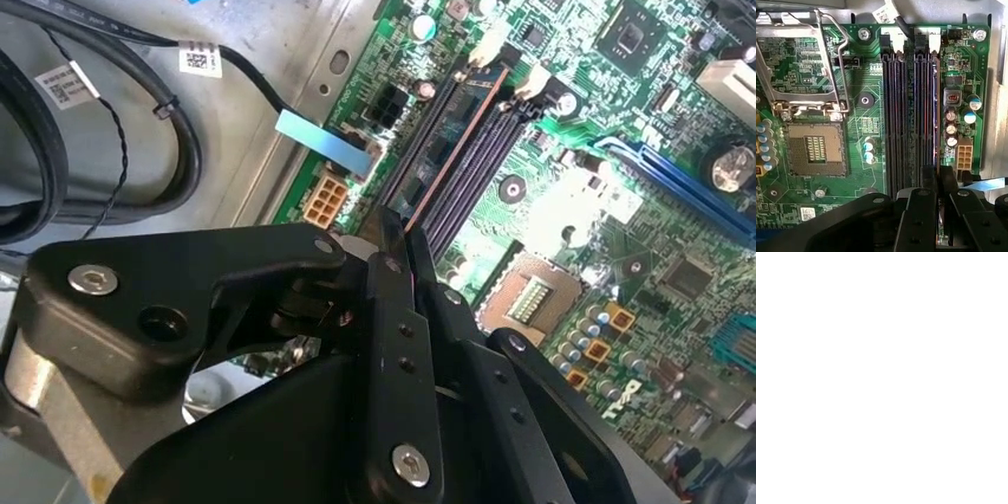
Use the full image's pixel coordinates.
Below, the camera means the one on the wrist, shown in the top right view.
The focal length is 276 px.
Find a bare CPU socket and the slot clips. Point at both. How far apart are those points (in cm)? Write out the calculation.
Bare CPU socket: at (817, 146), depth ≈ 19.5 cm
Slot clips: at (930, 40), depth ≈ 15.4 cm
Gap across the image ≈ 10.2 cm
Depth gap = 19.5 − 15.4 = 4.1 cm
Straight-line distance = √(gap across the image² + depth gap²) = √(10.2² + 4.1²) = 11.0 cm
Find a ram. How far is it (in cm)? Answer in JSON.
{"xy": [936, 115], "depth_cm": 17.7}
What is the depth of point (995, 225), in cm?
9.1
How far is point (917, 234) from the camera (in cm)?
8.5
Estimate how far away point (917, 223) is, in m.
0.09
